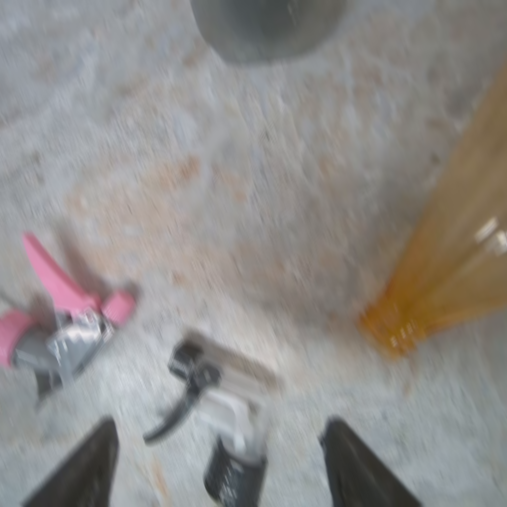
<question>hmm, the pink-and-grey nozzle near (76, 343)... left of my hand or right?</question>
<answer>left</answer>
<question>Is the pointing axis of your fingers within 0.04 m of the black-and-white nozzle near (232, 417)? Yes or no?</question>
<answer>no</answer>
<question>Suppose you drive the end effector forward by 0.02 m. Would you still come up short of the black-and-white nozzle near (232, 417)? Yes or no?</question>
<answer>yes</answer>
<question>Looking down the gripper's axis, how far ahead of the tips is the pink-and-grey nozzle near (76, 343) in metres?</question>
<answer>0.07 m</answer>
